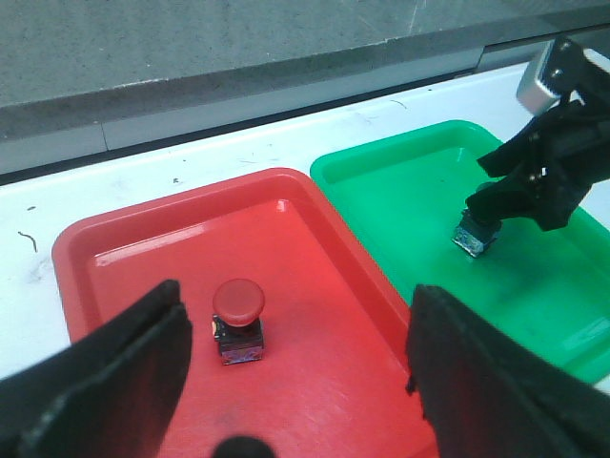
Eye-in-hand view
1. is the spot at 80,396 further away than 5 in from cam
No
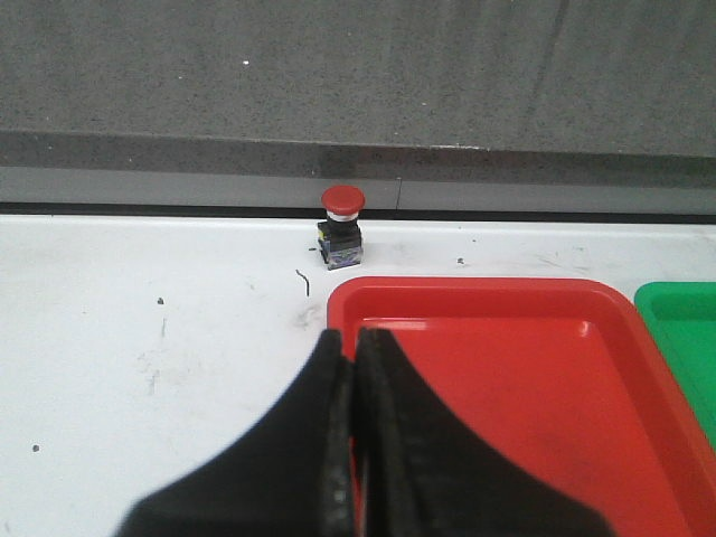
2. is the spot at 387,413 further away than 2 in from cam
Yes
